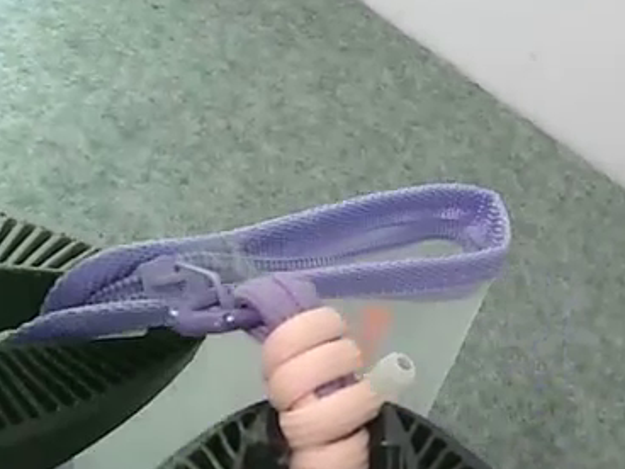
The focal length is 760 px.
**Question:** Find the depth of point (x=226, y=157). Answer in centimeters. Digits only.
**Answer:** 47.1

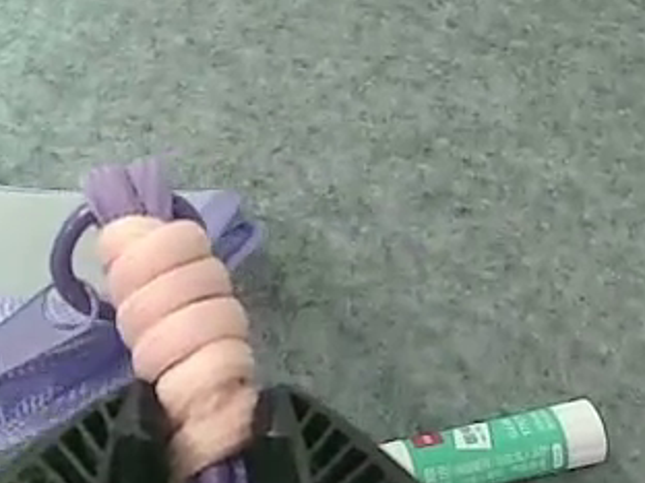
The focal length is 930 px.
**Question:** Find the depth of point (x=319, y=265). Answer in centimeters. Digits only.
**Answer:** 34.1

